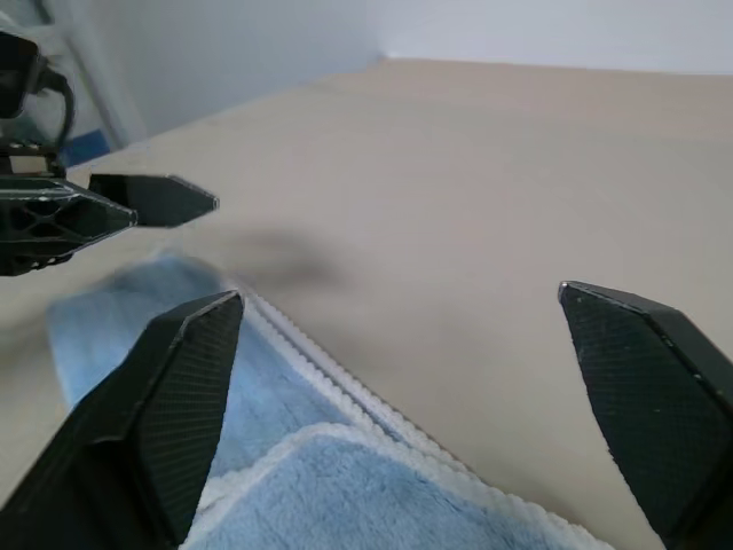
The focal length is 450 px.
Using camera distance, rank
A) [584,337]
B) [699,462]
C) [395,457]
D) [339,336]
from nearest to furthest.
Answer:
1. [699,462]
2. [584,337]
3. [395,457]
4. [339,336]

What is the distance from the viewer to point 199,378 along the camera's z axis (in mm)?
76

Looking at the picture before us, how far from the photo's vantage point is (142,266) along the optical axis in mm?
348

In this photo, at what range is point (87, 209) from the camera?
16.0cm

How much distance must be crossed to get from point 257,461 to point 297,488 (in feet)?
0.08

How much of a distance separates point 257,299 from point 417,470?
15.7 centimetres

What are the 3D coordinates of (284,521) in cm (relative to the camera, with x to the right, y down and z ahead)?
(-2.8, 9.0, 16.3)

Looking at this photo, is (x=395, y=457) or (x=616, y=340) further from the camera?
(x=395, y=457)

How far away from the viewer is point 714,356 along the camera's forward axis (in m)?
0.07

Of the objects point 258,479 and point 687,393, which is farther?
point 258,479

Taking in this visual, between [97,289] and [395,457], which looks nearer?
[395,457]

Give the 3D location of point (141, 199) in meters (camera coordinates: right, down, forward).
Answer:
(-0.114, -0.039, 0.234)

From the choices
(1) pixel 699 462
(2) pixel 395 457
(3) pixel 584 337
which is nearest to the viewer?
(1) pixel 699 462

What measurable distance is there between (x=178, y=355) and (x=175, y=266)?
0.29 m

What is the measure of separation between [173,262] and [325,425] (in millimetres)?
209

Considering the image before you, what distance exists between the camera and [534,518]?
0.15m

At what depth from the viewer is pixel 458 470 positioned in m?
0.17

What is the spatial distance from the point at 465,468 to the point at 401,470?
0.03 metres

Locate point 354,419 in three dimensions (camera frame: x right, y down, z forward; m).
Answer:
(-0.003, 0.063, 0.195)

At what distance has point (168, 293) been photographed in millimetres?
302

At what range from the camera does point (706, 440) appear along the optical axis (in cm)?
6.0

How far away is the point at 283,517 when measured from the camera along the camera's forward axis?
0.539ft
